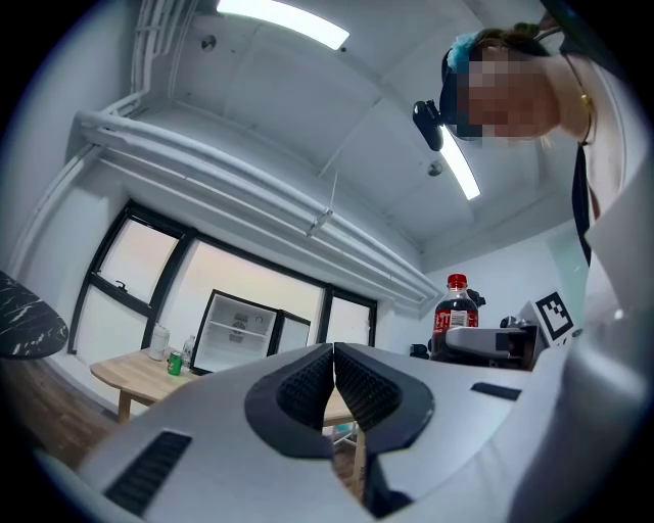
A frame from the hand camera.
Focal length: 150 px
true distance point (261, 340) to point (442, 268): 9.9 feet
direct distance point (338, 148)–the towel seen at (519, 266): no towel in this image
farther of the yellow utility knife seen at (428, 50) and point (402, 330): no yellow utility knife in this image
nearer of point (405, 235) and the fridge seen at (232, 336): the fridge seen at (232, 336)
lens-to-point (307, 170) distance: 6.0 feet
